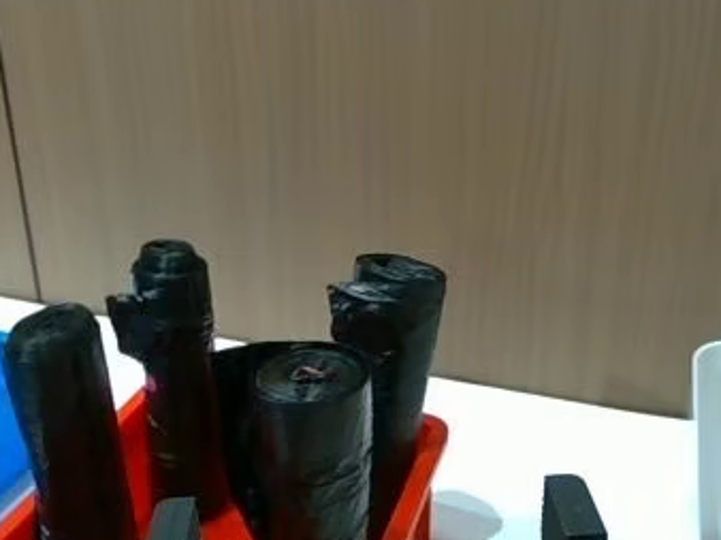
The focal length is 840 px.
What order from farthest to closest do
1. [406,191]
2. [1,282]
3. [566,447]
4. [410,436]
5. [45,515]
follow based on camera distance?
[1,282] > [406,191] > [566,447] > [410,436] > [45,515]

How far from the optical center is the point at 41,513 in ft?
1.202

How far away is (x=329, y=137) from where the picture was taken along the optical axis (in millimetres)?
594

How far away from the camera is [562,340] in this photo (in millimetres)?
591

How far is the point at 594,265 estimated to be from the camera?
0.562m

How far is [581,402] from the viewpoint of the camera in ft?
1.978

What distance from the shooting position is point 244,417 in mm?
321

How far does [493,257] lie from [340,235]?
0.114 metres

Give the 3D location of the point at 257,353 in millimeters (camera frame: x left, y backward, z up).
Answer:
(41, -335, -33)

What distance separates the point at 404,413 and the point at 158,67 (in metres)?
0.347

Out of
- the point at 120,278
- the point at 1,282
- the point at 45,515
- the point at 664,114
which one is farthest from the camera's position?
the point at 1,282

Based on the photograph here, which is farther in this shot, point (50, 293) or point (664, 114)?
point (50, 293)

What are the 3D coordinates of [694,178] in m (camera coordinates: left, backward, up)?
(-0.206, -0.518, 0.057)

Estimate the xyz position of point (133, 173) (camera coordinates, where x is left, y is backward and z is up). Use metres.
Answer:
(0.181, -0.664, 0.077)

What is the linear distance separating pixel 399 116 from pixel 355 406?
305 millimetres

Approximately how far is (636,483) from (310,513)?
276 mm

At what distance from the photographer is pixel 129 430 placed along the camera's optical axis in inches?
17.94

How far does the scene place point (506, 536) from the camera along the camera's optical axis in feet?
1.562

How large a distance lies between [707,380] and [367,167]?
10.60 inches

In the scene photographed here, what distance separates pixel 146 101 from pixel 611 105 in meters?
0.340

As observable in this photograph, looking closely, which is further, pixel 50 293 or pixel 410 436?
pixel 50 293

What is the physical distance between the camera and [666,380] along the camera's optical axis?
1.890ft

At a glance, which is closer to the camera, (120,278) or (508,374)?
(508,374)
